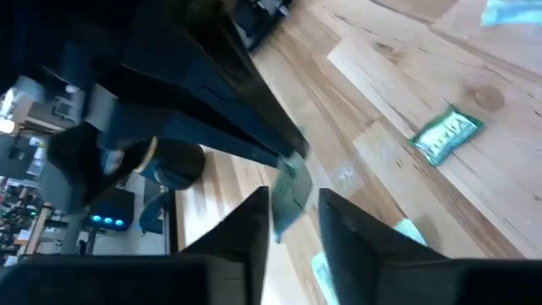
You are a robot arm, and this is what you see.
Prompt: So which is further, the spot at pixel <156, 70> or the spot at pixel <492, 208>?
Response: The spot at pixel <492, 208>.

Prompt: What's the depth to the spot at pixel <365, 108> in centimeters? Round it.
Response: 30 cm.

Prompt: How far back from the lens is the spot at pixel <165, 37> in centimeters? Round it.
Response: 9 cm.

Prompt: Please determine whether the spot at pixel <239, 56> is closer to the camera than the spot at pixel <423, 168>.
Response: Yes.

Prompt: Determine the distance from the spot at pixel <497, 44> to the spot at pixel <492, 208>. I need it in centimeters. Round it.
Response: 14 cm.

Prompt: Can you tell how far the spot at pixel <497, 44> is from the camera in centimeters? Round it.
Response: 23 cm.

